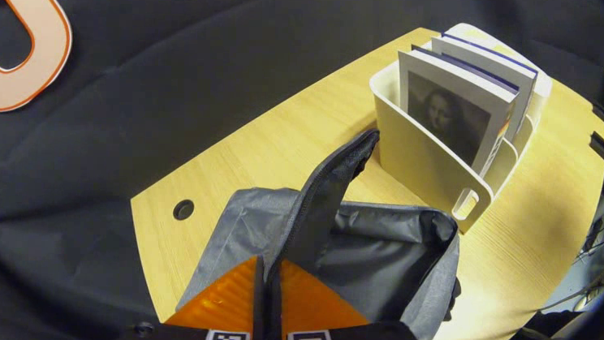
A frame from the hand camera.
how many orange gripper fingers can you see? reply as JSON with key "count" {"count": 2}
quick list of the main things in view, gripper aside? wooden table, open grey bag, cream holder with books, black cloth backdrop
As seen in the photo, which lies farther from the camera: the spot at pixel 391,303 or the wooden table at pixel 262,157? Comparing the wooden table at pixel 262,157 and the spot at pixel 391,303, the more distant object is the wooden table at pixel 262,157.
The cream bookshelf at pixel 433,163 is how far from the camera (cm)? A rough figure will do. The z-distance from the camera to the cream bookshelf at pixel 433,163 is 34 cm.
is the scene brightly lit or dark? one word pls Bright
In this image, is the grey schoolbag at pixel 383,256 over 20 cm away from the camera? yes
